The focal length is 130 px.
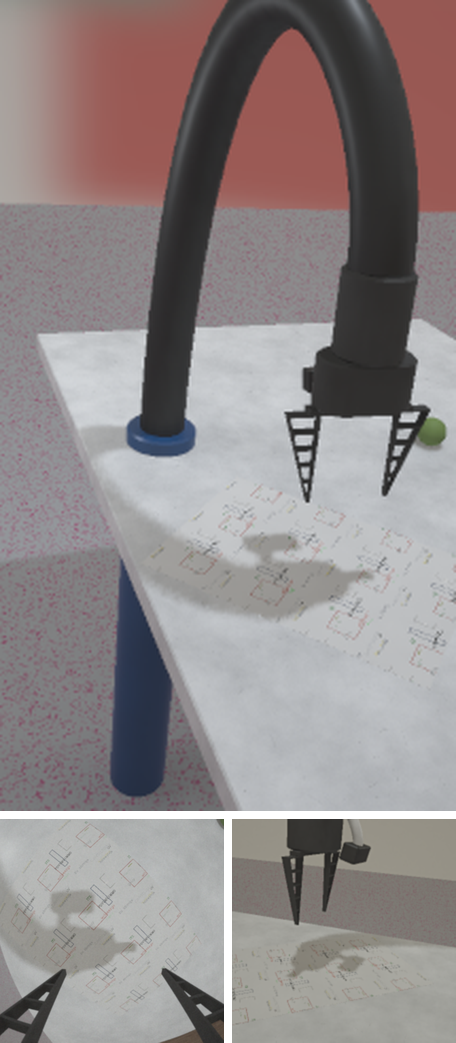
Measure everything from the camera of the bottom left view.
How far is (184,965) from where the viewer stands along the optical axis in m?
0.209

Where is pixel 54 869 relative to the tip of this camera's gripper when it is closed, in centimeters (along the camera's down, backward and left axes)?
(-11.7, -5.3, 8.0)

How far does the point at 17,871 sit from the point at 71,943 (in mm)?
140

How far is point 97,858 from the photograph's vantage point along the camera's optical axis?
0.154m

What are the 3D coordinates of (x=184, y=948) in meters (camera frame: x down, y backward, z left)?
(0.029, -0.199, -0.122)

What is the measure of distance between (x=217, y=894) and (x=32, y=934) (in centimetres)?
32.0

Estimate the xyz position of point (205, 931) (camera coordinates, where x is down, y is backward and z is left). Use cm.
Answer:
(0.1, -19.5, -16.8)

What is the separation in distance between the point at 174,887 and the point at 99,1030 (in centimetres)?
31.8

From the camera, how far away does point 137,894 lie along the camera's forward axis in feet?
0.559

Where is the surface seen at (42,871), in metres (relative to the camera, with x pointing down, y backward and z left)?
(-0.083, -0.151, 0.096)

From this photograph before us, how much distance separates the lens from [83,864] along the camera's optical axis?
15.5 centimetres

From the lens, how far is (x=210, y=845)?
0.155 meters

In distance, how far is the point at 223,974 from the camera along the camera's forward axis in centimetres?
23.2

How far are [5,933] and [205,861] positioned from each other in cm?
35.7

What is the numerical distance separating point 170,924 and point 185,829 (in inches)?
6.45

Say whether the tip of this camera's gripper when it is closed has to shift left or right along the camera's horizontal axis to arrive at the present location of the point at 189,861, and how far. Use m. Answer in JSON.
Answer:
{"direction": "right", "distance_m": 0.120}

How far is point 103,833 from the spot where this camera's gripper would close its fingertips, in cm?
17.3

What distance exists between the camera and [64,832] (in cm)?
13.9

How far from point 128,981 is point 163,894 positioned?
0.147 meters

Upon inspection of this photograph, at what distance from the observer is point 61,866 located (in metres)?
0.152

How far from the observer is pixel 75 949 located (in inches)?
7.23
